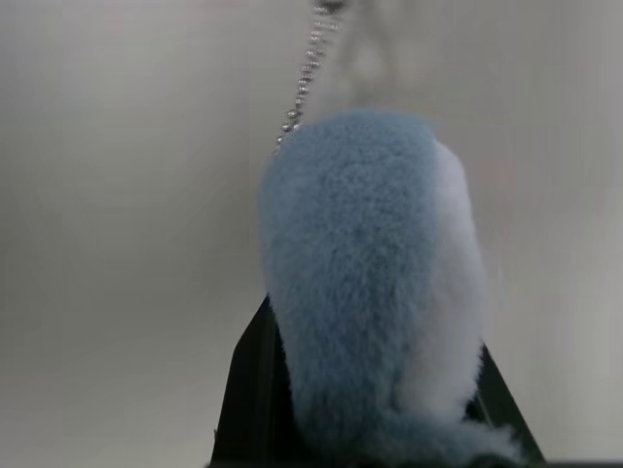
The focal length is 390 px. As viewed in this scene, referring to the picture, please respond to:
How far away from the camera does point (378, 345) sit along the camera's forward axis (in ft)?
0.187

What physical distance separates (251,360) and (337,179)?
0.107 feet

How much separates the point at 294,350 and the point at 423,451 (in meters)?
0.023

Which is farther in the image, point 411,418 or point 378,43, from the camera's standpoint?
point 378,43

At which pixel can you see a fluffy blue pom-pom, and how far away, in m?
(360, 273), 0.058 m

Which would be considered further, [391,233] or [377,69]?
[377,69]

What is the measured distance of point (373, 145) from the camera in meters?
0.066

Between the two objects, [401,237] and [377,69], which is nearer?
[401,237]

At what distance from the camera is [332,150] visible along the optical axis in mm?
67

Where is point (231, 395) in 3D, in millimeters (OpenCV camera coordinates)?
(-12, 25, 59)

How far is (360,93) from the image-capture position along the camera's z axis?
12.8 centimetres

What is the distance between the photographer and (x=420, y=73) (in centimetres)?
13.2

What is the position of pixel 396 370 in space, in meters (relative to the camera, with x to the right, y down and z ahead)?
(0.013, 0.020, 0.057)

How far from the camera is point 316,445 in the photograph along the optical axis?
0.185ft

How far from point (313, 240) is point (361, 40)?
9.2cm

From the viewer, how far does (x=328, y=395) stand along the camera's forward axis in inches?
2.25

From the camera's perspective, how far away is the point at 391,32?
127 millimetres

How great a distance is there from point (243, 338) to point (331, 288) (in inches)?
0.75
